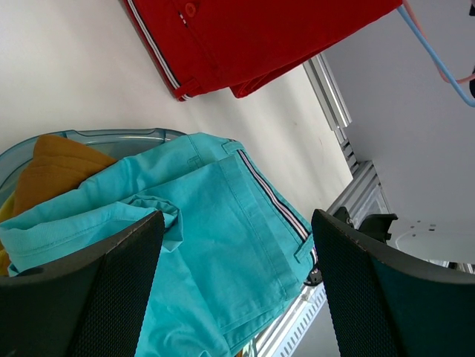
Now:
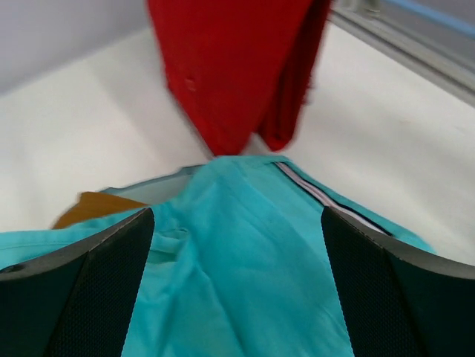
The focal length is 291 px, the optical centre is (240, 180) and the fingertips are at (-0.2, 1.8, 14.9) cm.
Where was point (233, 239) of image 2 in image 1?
[212, 219]
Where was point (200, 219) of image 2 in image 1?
[180, 194]
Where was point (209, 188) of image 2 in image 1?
[195, 167]
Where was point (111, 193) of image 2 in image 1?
[77, 140]
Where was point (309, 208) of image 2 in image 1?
[265, 202]
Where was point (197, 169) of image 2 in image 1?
[173, 135]
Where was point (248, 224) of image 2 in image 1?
[231, 212]
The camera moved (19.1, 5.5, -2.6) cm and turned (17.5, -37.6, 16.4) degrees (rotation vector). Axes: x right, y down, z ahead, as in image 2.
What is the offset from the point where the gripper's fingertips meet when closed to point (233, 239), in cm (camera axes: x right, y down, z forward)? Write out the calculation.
In image 1: (212, 219)
Lens distortion: small
Without the rotation = (212, 219) rotated by (-17.5, 37.6, -16.4) degrees = (465, 312)
Disparity in x = 465 − 233 = 232 px
Pixels from centre = 465 − 240 = 225 px
Depth = (focal length × move right − pixels from centre × move ahead) / disparity = (291 × 19.1 − 225 × (-2.6)) / 232 = (5558.1 − (-585)) / 232 = 6143.1 / 232 = 26.5 cm
Right of the camera = (x − centre x) × depth / focal length = (233 − 240) × 26.5 / 291 = -0.6 cm
Down from the camera = (y − centre y) × depth / focal length = (239 − 180) × 26.5 / 291 = 5.4 cm
Offset = (right, down, depth) − fingertips = (-0.6, 5.4, 26.5) − (-0.2, 1.8, 14.9) = (-0.4, 3.6, 11.6) cm
If I closed now, would that point be between the fingertips? no
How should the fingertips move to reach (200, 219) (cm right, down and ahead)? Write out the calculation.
In image 1: (180, 194)
Lens distortion: small
Without the rotation = (180, 194) rotated by (-17.5, 37.6, -16.4) degrees = (407, 284)
Disparity in x = 407 − 200 = 207 px
Pixels from centre = 407 − 240 = 167 px
Depth = (focal length × move right − pixels from centre × move ahead) / disparity = (291 × 19.1 − 167 × (-2.6)) / 207 = (5558.1 − (-434.2)) / 207 = 5992.3 / 207 = 28.9 cm
Right of the camera = (x − centre x) × depth / focal length = (200 − 240) × 28.9 / 291 = -4.0 cm
Down from the camera = (y − centre y) × depth / focal length = (219 − 180) × 28.9 / 291 = 3.9 cm
Offset = (right, down, depth) − fingertips = (-4.0, 3.9, 28.9) − (-0.2, 1.8, 14.9) = (-3.8, 2.1, 14.0) cm
If I closed now, would that point be between the fingertips? no
